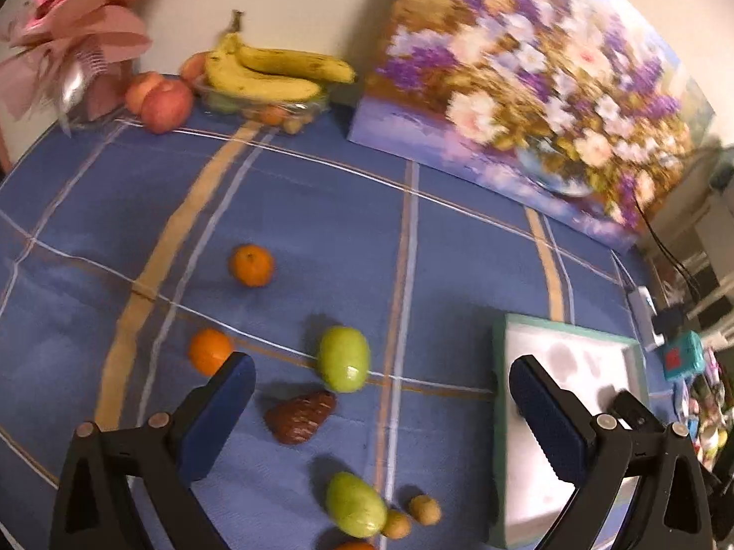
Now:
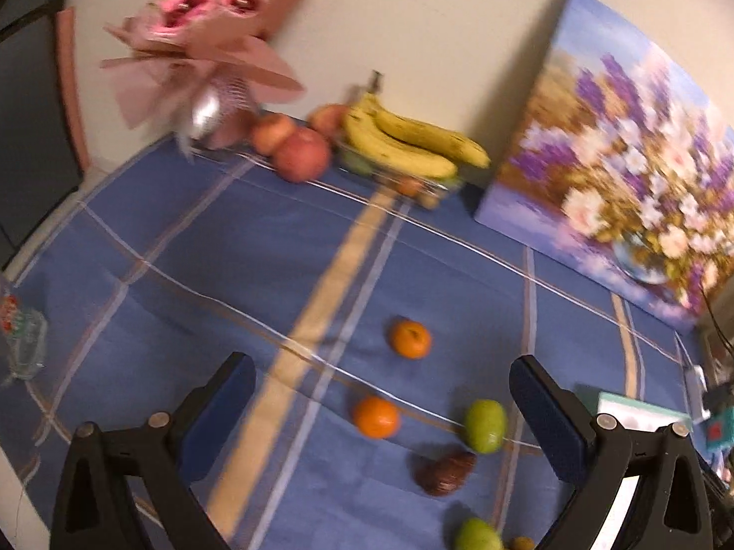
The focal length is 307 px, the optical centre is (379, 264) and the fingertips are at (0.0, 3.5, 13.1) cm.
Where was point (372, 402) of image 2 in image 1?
[205, 335]
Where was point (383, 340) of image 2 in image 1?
[227, 270]
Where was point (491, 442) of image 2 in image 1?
[351, 377]
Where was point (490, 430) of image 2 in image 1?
[347, 362]
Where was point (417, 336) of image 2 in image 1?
[254, 259]
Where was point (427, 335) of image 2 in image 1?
[269, 258]
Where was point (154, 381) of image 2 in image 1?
[40, 348]
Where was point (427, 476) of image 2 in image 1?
[277, 421]
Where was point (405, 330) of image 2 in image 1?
[243, 255]
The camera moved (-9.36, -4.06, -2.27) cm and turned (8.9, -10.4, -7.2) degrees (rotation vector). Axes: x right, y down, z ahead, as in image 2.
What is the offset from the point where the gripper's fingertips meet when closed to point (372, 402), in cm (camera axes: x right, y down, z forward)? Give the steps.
In image 1: (205, 335)
Lens distortion: too large to triangulate
Depth ≈ 22.3 cm
Right of the camera ≈ -0.5 cm
Down from the camera ≈ 10.8 cm
Offset = (right, down, depth) - fingertips = (-0.5, 10.8, 22.3) - (0.0, 3.5, 13.1) = (-0.5, 7.3, 9.2) cm
Between the fingers? no
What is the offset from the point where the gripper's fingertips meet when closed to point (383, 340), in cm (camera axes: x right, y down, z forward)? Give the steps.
In image 1: (227, 270)
Lens distortion: too large to triangulate
Depth ≈ 28.7 cm
Right of the camera ≈ 0.4 cm
Down from the camera ≈ 7.3 cm
Offset = (right, down, depth) - fingertips = (0.4, 7.3, 28.7) - (0.0, 3.5, 13.1) = (0.4, 3.8, 15.6) cm
Between the fingers? no
